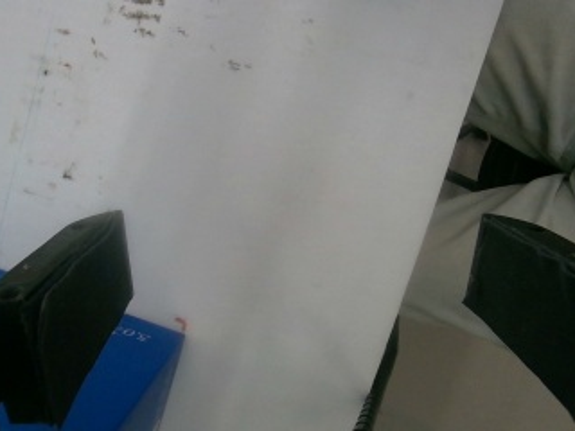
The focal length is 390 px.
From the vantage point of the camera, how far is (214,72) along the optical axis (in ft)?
0.892

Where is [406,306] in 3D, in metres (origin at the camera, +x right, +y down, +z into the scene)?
(0.129, 0.099, 0.432)

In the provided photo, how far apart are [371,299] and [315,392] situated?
80mm

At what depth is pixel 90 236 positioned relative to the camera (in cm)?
7.9

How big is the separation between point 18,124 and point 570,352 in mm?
331

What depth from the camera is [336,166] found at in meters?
0.277

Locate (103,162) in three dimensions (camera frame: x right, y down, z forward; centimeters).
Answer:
(-13.4, -3.8, 27.4)

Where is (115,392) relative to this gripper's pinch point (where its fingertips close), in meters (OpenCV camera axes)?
(-0.090, 0.083, 0.079)

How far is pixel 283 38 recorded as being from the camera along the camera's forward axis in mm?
271

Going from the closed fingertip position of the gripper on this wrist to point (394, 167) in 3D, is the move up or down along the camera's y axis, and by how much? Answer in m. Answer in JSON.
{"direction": "up", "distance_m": 0.041}

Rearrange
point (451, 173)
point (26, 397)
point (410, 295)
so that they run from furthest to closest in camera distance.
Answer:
1. point (451, 173)
2. point (410, 295)
3. point (26, 397)

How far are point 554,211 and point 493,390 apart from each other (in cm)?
74.1

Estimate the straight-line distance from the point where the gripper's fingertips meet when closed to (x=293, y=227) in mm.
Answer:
165

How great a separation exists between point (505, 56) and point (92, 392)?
45.6 cm

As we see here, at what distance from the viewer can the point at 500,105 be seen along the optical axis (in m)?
0.437

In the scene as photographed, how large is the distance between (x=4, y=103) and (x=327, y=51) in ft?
0.779

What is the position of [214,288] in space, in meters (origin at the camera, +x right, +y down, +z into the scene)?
(-0.053, 0.053, 0.281)

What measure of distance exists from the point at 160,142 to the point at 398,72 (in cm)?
17.3

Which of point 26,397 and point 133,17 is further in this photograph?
point 133,17

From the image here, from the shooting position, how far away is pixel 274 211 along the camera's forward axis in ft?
0.912

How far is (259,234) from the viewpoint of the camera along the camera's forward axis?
10.98 inches

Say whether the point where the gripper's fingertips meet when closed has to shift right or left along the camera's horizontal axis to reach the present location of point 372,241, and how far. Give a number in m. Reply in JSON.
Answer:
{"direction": "right", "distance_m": 0.058}

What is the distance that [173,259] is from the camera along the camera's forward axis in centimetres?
27.9

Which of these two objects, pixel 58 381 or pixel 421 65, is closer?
pixel 58 381

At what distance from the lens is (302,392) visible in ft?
0.940

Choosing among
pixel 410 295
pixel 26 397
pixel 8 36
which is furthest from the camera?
pixel 410 295

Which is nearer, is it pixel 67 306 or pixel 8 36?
pixel 67 306
